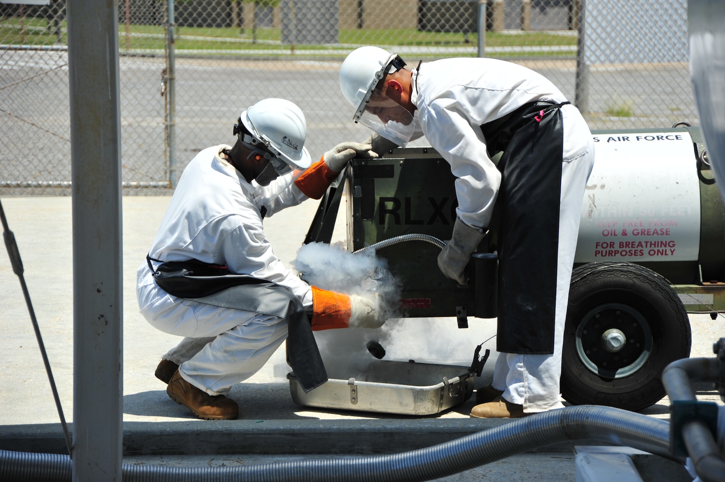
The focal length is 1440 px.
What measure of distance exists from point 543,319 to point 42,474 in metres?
2.20

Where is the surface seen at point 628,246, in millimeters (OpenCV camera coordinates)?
(1209, 25, 6566)

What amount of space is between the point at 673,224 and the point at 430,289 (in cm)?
113

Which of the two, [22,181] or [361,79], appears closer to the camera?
[361,79]

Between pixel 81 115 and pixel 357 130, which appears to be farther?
pixel 357 130

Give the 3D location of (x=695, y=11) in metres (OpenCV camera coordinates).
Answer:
(0.79, -0.54, 3.43)

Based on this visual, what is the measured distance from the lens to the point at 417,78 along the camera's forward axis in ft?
20.6

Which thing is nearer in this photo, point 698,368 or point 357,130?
point 698,368

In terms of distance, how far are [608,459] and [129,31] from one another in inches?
963

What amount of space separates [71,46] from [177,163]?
44.2 feet

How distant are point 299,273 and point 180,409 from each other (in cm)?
83

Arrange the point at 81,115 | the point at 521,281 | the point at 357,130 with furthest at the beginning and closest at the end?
the point at 357,130 → the point at 521,281 → the point at 81,115

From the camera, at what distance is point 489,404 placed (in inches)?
245

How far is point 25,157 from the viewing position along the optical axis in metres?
17.0

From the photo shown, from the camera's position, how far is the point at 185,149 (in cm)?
1855

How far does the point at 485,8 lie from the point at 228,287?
27.3ft

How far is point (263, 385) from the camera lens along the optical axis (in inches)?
289

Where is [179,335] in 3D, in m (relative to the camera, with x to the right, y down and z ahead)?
(-0.79, 0.41, 6.24)

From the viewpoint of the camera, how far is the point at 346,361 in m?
7.02

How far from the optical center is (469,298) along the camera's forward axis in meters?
6.44

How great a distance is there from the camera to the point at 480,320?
9055 millimetres

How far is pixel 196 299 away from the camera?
6039mm

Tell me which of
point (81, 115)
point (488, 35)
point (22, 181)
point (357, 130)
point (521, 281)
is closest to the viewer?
point (81, 115)
